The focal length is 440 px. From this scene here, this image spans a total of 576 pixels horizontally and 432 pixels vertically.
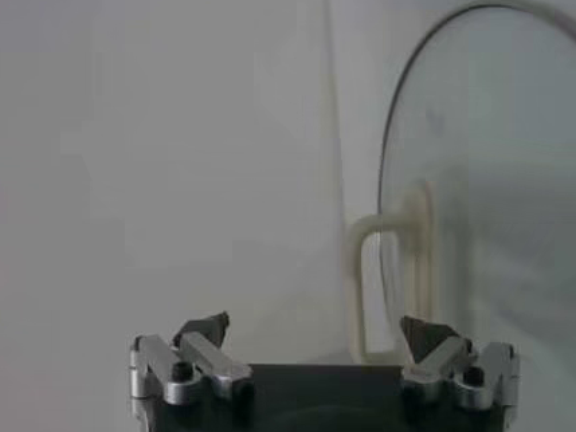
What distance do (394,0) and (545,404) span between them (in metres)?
0.257

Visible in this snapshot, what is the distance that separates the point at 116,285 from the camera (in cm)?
51.9

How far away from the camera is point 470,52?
0.207 meters

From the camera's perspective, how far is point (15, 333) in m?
0.514

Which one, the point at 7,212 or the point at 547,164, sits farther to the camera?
the point at 7,212

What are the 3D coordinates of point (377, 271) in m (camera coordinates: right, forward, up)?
(0.085, 0.417, -0.053)

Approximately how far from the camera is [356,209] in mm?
474

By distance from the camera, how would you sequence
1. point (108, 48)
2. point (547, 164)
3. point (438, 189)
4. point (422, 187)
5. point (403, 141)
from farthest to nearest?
point (108, 48)
point (403, 141)
point (422, 187)
point (438, 189)
point (547, 164)

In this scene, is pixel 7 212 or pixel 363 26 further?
pixel 7 212

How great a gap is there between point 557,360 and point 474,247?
0.224 ft

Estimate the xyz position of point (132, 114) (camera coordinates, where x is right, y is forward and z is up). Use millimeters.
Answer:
(-171, 488, 111)

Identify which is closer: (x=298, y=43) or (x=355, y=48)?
(x=355, y=48)

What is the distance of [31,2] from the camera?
455 millimetres

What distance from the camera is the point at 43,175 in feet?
1.599

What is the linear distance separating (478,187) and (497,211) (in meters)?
0.019

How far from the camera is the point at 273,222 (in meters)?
0.528

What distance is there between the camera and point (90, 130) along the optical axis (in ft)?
1.592

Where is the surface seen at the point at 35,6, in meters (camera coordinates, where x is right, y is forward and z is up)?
(-0.260, 0.456, 0.216)

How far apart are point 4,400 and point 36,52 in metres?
0.400

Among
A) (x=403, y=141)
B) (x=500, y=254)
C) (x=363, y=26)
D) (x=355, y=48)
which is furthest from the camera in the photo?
(x=355, y=48)

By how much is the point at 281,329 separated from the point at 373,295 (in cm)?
16.2

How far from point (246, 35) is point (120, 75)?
0.143 m

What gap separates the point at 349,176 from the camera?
0.483 metres
